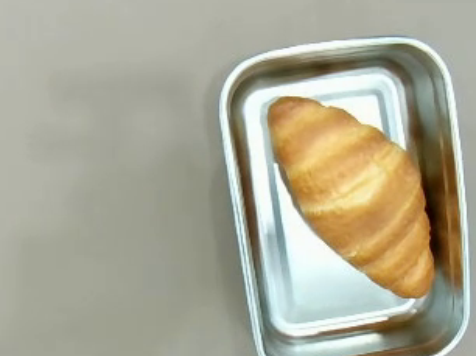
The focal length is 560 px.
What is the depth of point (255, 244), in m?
0.346
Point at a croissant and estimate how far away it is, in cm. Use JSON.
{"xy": [353, 184], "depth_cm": 29.2}
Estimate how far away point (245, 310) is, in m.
0.364
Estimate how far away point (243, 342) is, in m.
0.369
